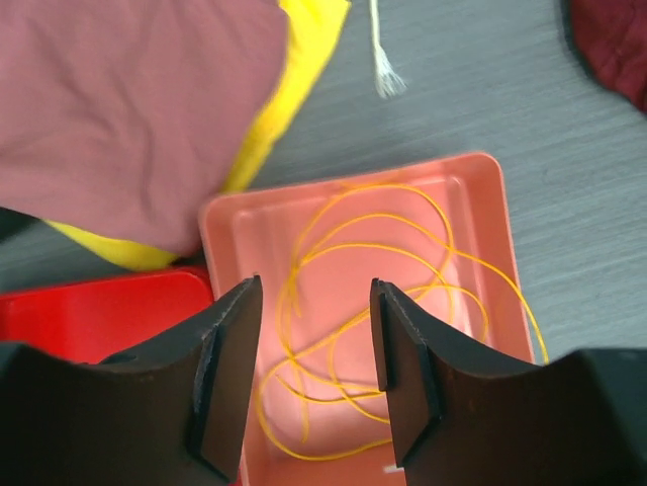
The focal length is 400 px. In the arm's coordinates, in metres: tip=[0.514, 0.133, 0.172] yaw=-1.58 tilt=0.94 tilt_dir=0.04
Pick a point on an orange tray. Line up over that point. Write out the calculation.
Orange tray: at (250, 228)
Spot straight below the gripper: (332, 279)
Error right in the image ≈ -0.060 m
Error up in the image ≈ 0.037 m
Image right, in the arm's axes = (cos(yaw), sin(yaw)) = (cos(-1.58), sin(-1.58)) = (-0.009, -1.000)
Image up, in the arm's axes = (-sin(yaw), cos(yaw)) = (1.000, -0.009)
Move = error right × image right + error up × image up = -0.060 × (-0.009, -1.000) + 0.037 × (1.000, -0.009) = (0.038, 0.060) m
Goal = tip + move = (0.514, 0.133) + (0.038, 0.060) = (0.552, 0.193) m
Length of the move = √(0.038² + 0.060²) = 0.071 m
Lined up already (within 0.02 m)? 0.071 ≥ 0.02, so no
